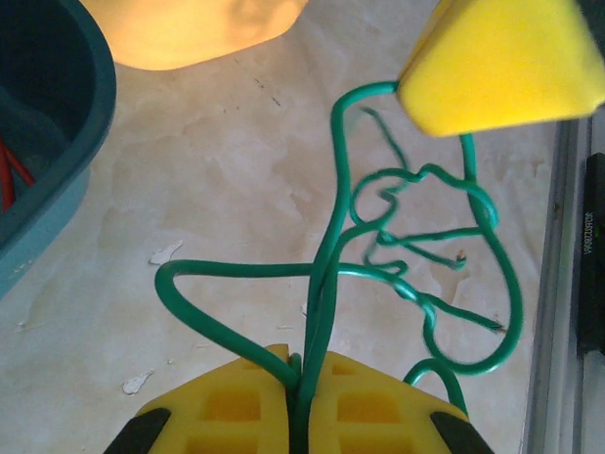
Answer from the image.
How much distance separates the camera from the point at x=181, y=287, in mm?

166 mm from the camera.

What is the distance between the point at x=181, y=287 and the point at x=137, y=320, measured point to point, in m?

Approximately 0.022 m.

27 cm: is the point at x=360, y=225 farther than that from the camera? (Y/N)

N

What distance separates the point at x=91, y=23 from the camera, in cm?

That's 11.8 cm.

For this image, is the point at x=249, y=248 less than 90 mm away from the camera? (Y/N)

N

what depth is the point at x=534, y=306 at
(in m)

Somewhere near 0.254 m.

